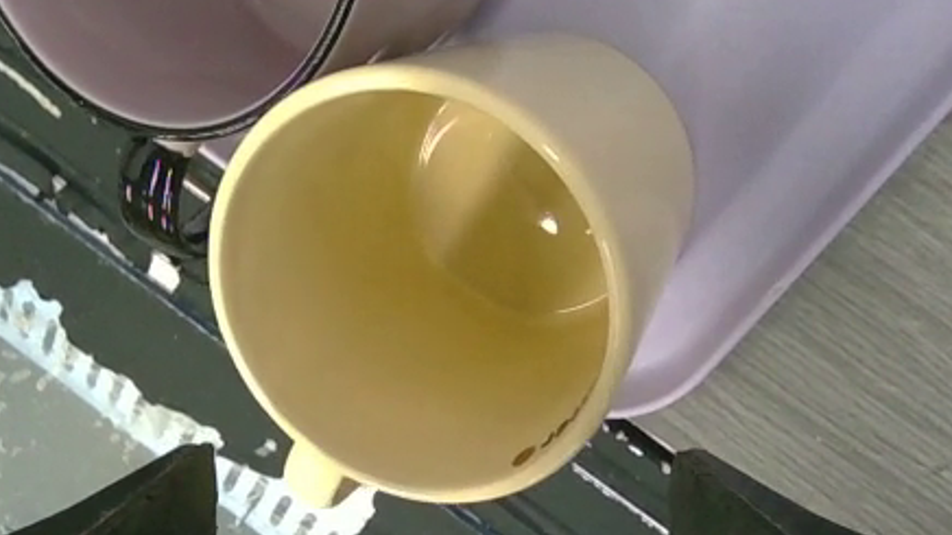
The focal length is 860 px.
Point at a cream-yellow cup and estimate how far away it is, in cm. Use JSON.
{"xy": [450, 226], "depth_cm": 23.7}
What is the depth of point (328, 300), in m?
0.188
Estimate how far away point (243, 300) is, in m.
0.168
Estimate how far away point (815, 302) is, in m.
0.221
